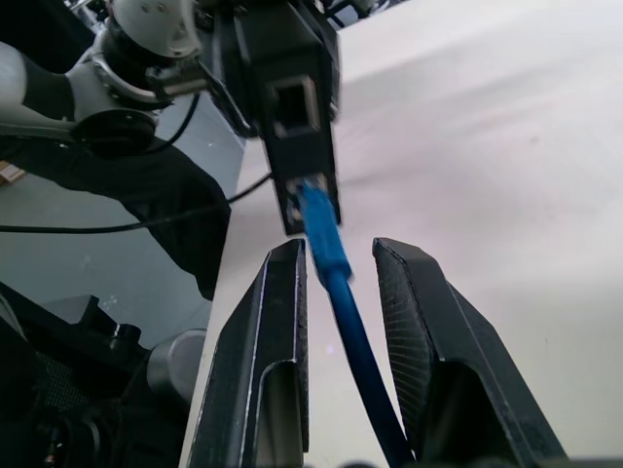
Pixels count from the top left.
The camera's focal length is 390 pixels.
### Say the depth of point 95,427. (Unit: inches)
That's 12.5 inches.

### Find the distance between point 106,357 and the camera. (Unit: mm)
I'd estimate 457 millimetres.

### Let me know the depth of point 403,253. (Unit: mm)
It's 83 millimetres away.

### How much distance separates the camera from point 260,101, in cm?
Close to 11.3 centimetres.

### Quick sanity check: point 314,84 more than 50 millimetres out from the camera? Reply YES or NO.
YES

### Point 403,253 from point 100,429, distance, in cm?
My estimate is 34.5 centimetres.

